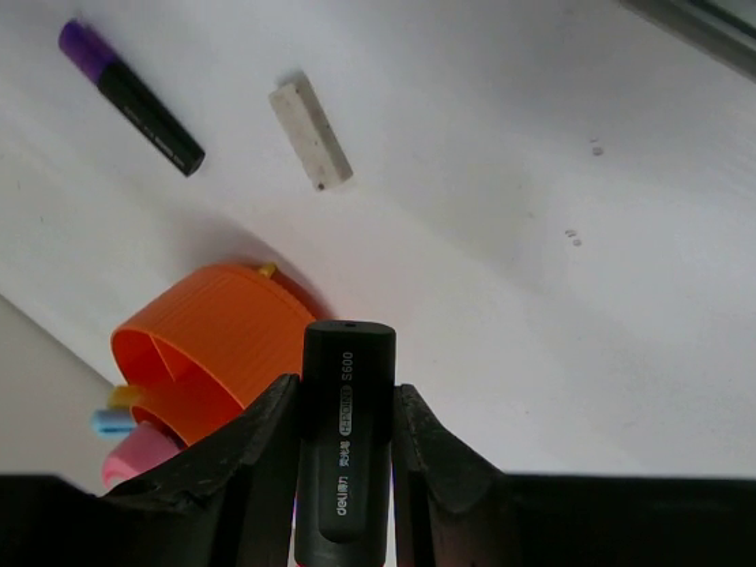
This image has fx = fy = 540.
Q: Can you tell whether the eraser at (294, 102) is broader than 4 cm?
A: no
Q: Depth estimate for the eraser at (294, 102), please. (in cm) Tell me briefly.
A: From the viewpoint of this photo, the eraser at (294, 102) is 25.8 cm away.
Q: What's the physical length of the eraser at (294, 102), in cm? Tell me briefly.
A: The longest measurement of the eraser at (294, 102) is around 5.3 cm.
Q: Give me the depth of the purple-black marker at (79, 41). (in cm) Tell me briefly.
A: The z-distance from the camera to the purple-black marker at (79, 41) is 31.2 cm.
